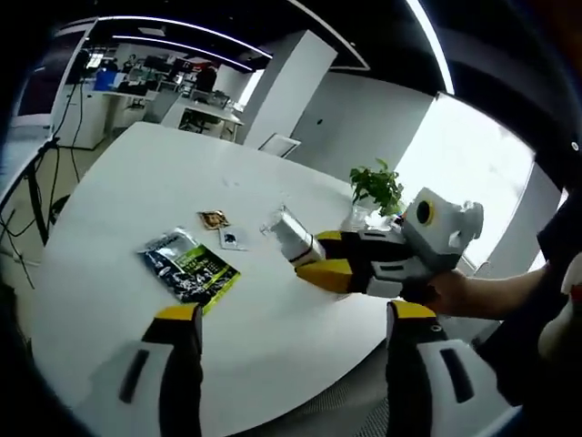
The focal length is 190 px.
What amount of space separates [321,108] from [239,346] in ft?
13.248

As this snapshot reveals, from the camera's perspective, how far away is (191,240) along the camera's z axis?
1.055ft

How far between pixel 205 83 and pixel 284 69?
199.2cm

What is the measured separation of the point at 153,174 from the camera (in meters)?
0.420

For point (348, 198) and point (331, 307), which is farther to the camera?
point (348, 198)

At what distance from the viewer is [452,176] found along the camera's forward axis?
1811 mm

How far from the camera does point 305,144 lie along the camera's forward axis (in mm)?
3645

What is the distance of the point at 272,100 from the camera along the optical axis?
250.7cm

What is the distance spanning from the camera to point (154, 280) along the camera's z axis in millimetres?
217

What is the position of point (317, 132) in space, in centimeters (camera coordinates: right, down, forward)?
(45.6, -164.1, 343.4)

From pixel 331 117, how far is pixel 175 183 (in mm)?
3456

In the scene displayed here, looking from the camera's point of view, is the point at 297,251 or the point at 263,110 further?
the point at 263,110

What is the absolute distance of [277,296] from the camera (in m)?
0.323

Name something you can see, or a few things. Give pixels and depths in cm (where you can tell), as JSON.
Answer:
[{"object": "white table", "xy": [118, 191]}, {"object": "potted plant", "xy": [376, 187], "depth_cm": 103.8}]

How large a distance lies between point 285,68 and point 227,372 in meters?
3.169

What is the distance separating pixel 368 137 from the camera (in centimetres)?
268.8

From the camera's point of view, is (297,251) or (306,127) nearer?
(297,251)

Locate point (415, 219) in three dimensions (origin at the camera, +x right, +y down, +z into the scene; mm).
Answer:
(129, 3, 175)
